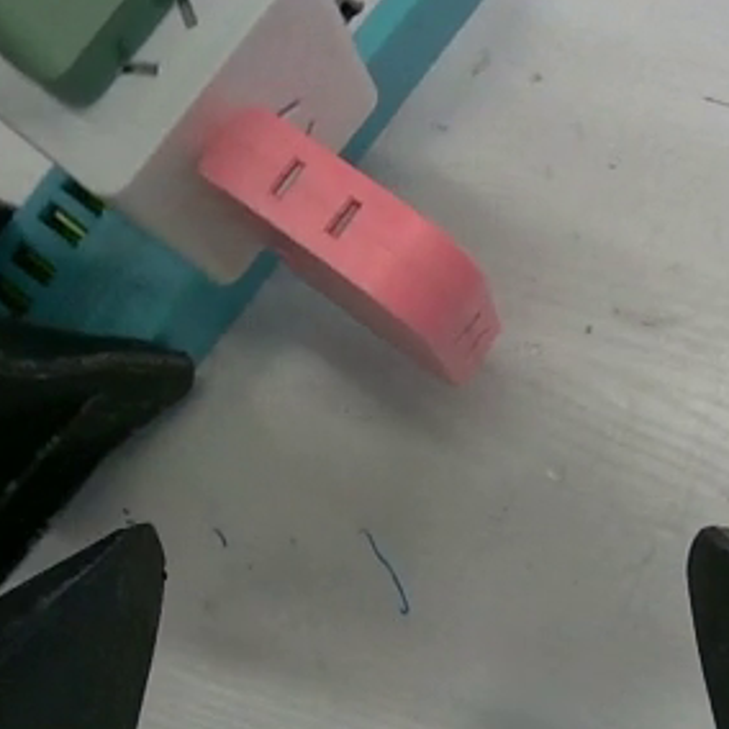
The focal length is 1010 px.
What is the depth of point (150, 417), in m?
0.25
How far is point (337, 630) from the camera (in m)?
0.25
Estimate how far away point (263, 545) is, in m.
0.26
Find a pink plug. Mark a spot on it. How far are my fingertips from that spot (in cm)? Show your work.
Where the fingertips would meet: pixel (424, 553), depth ≈ 14.9 cm
Pink plug: pixel (363, 250), depth ≈ 17.0 cm
Ahead = object depth − fingertip depth = 17.0 − 14.9 = 2.1 cm
Right of the fingertips ≈ -1.0 cm
Down from the fingertips ≈ -4.8 cm
Distance = √(ahead² + right² + down²) = √(2.1² + (-1.0)² + (-4.8)²) = 5.3 cm
